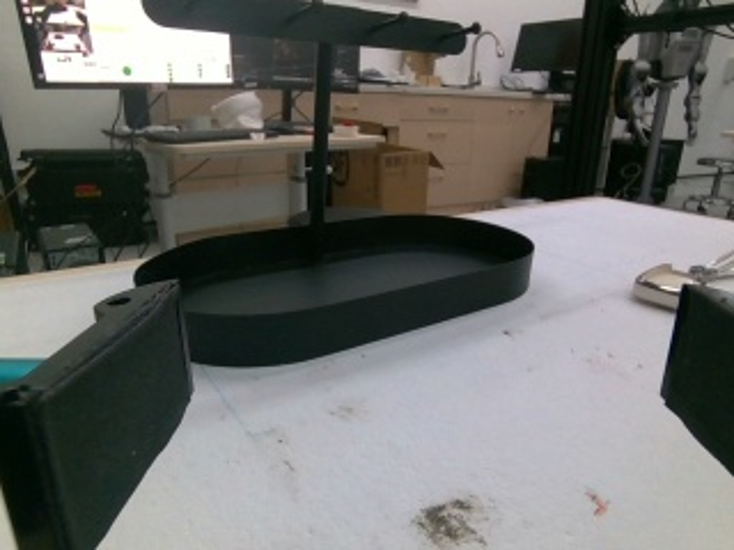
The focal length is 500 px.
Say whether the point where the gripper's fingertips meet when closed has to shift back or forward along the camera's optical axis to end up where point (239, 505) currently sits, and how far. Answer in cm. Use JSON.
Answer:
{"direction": "forward", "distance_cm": 6.2}

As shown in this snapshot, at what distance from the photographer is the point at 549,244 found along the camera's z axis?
0.504 metres

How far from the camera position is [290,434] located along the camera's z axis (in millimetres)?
212

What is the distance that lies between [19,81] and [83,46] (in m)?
1.389

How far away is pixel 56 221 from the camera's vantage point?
7.905ft

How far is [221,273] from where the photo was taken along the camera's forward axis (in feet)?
1.251

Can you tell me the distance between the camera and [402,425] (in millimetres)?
219

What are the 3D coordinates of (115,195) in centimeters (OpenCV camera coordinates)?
(-123.9, -39.1, 247.1)

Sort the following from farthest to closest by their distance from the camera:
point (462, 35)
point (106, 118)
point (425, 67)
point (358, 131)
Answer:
point (425, 67) → point (106, 118) → point (358, 131) → point (462, 35)

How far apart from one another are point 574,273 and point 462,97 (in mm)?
2594

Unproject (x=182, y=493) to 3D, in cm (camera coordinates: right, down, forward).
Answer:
(-6.6, 7.9, 17.9)

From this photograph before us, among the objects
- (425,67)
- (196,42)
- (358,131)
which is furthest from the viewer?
(425,67)

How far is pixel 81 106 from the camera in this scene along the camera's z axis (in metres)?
2.608

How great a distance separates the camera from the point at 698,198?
3511 millimetres

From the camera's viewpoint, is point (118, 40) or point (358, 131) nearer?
point (118, 40)

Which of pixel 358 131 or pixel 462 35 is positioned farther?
pixel 358 131

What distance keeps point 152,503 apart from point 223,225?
6.054 ft

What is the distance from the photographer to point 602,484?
187 mm

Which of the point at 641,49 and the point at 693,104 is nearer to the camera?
the point at 641,49

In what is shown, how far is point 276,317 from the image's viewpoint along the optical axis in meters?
0.257

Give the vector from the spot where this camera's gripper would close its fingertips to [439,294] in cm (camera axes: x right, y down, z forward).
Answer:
(3.3, 0.5, 19.6)

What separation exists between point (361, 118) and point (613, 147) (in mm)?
1889

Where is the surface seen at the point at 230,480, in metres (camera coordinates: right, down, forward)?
(-0.051, 0.077, 0.186)

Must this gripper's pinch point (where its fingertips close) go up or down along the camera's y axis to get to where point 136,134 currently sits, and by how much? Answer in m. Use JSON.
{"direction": "up", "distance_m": 0.448}

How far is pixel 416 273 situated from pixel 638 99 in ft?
10.625

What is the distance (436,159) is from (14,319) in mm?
2594

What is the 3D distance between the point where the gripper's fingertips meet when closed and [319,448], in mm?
115
